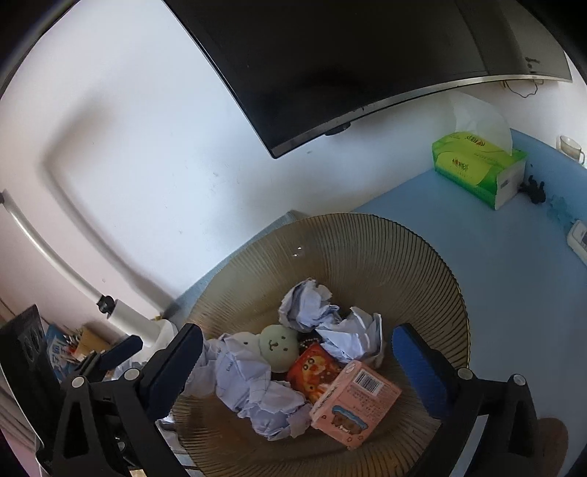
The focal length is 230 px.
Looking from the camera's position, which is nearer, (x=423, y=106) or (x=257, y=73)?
(x=257, y=73)

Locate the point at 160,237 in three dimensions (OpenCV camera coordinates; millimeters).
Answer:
(-211, -31, 306)

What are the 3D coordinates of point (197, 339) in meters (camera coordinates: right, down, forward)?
(-0.048, 0.040, 0.097)

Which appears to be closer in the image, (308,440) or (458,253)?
(308,440)

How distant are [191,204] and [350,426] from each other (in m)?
0.32

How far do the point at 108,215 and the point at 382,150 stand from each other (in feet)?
1.40

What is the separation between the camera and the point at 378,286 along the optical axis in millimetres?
198

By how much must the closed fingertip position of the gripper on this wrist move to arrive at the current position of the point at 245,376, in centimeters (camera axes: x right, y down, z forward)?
(-4.3, 6.3, 3.8)

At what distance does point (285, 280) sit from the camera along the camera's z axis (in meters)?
0.26

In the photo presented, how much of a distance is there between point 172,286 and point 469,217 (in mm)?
479

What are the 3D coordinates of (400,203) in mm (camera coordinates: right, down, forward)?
(151, -78, 300)

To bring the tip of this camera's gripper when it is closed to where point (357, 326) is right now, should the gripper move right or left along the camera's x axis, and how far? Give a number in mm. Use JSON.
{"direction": "right", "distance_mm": 47}

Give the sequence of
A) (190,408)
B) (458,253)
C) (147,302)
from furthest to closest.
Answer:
(147,302), (458,253), (190,408)

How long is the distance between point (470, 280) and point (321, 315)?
16.2 cm

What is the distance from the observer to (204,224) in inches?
12.41

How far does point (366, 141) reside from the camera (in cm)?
27.2

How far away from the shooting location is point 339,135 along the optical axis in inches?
10.42

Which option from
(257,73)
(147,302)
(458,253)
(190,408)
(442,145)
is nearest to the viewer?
(257,73)

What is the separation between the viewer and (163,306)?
38.6cm

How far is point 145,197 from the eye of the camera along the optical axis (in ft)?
0.87

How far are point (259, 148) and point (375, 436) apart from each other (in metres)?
0.33

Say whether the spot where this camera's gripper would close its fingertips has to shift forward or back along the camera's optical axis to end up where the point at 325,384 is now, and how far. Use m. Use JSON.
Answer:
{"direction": "forward", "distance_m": 0.036}

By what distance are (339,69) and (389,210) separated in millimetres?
212

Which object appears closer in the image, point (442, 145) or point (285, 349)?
point (285, 349)

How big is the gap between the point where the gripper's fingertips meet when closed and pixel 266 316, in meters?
0.14

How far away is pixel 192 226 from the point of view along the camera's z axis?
312mm

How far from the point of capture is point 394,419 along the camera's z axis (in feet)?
0.41
